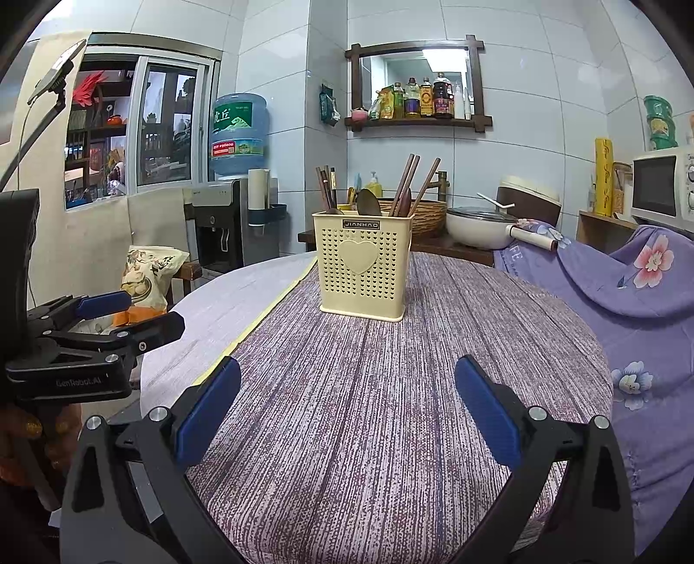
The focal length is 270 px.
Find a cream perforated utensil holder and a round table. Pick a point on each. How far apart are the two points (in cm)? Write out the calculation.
Cream perforated utensil holder: at (363, 267), depth ≈ 37.9 cm
Round table: at (391, 412), depth ≈ 22.3 cm
Offset in the image plane ≈ 14.2 cm
Depth offset = 37.9 - 22.3 = 15.6 cm
Total distance = √(offset in the image plane² + depth offset²) = √(14.2² + 15.6²) = 21.1 cm
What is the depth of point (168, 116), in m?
0.91
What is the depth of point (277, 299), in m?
0.47
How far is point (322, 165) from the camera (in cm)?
120.4
